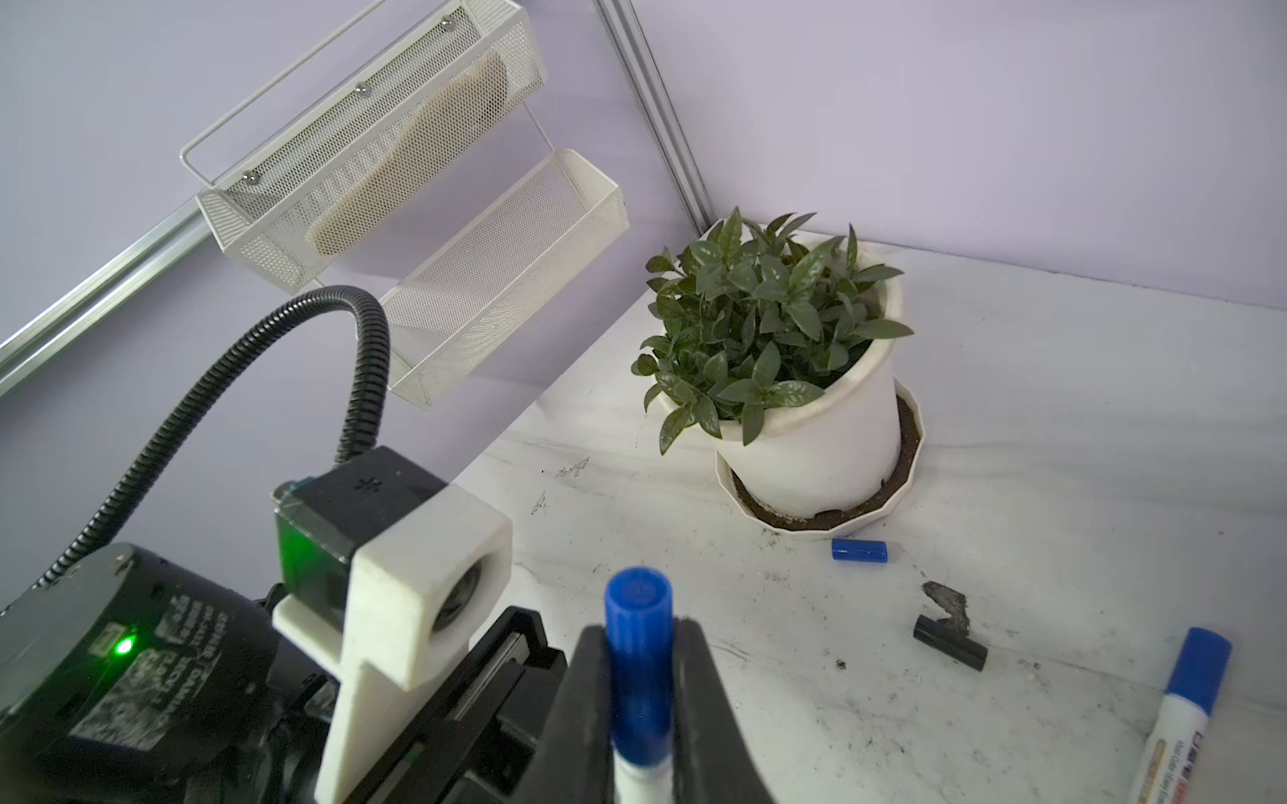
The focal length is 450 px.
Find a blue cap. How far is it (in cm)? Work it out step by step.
Position in the image: (637, 598)
Edges: (611, 667), (671, 665)
Span in the image = √((671 − 611)² + (667 − 665)²) = 60 px
Physical span ≈ 1.1 cm
Depth = focal length × physical span / span in the image = 450 × 1.1 / 60 = 8.3 cm
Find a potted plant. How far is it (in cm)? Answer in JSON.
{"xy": [766, 361], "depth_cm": 23.8}
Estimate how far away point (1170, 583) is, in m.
0.24
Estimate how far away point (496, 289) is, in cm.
58.8
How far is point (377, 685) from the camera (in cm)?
10.9
